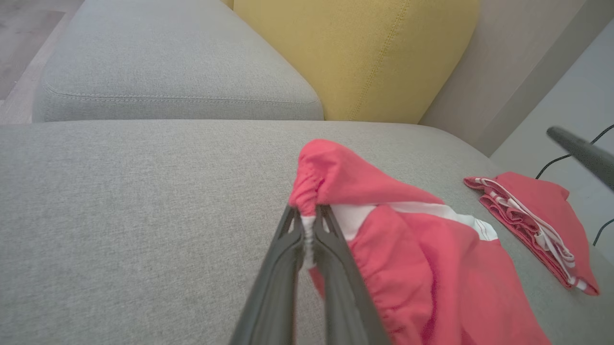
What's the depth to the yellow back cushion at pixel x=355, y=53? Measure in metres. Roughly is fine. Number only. 0.54
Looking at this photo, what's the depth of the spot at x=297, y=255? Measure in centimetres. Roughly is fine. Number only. 8
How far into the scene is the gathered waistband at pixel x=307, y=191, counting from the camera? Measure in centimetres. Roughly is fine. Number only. 9
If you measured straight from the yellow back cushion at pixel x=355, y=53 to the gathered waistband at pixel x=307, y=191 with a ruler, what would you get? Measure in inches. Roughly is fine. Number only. 22
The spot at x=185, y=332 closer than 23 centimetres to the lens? yes
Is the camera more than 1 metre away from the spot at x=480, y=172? no
